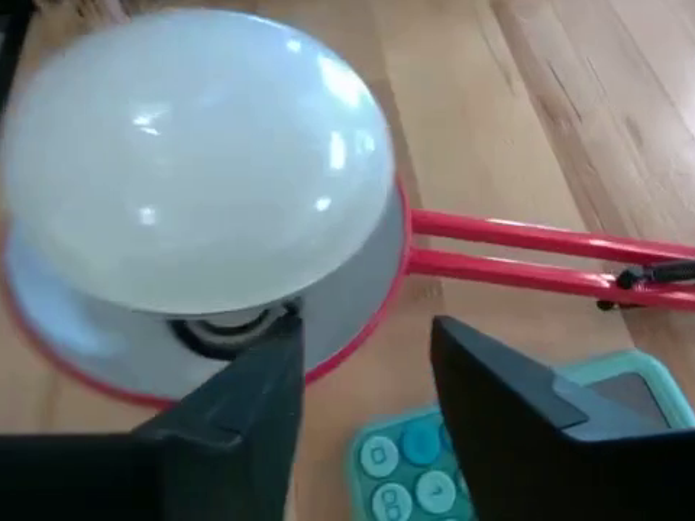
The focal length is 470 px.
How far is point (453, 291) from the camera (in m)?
0.267
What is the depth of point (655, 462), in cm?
4.5
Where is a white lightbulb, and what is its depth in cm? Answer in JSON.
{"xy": [200, 183], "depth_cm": 10.6}
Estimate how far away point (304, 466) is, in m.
0.231
